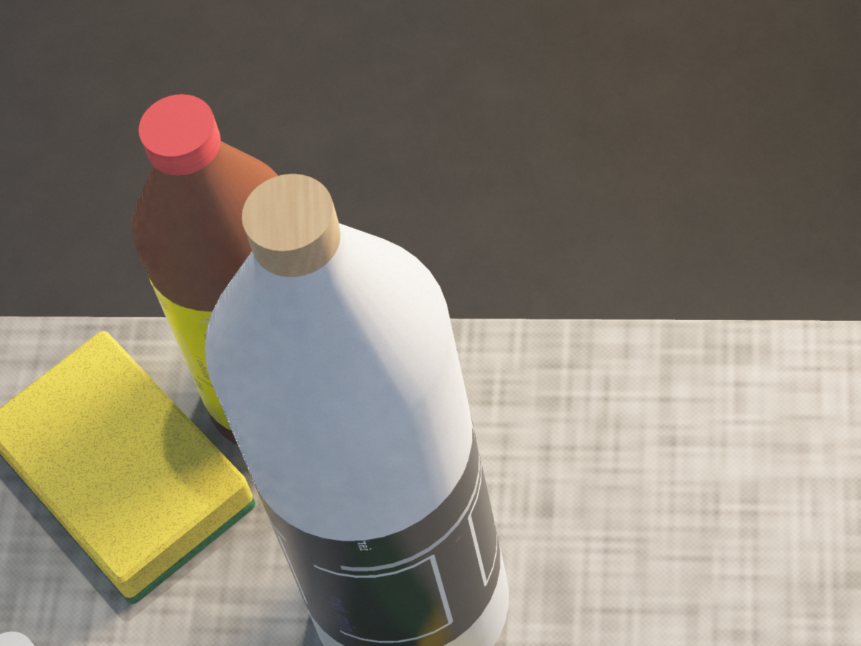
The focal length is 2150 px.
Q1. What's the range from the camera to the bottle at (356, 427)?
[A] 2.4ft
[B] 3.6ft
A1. A

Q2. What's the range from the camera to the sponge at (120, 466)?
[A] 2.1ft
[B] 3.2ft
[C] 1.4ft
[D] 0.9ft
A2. B

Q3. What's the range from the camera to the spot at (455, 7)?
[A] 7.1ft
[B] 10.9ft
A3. A

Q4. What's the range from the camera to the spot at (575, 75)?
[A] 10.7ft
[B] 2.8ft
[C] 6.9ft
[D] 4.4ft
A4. C

